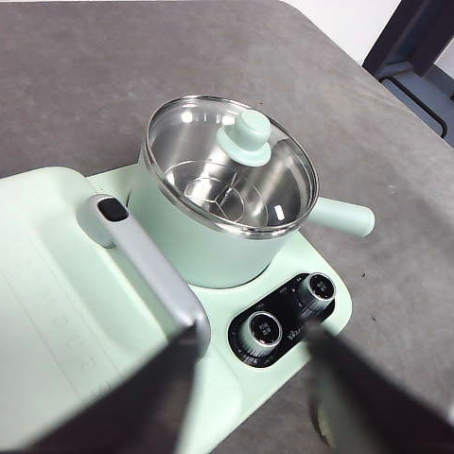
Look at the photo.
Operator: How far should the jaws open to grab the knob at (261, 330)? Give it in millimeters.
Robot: 37
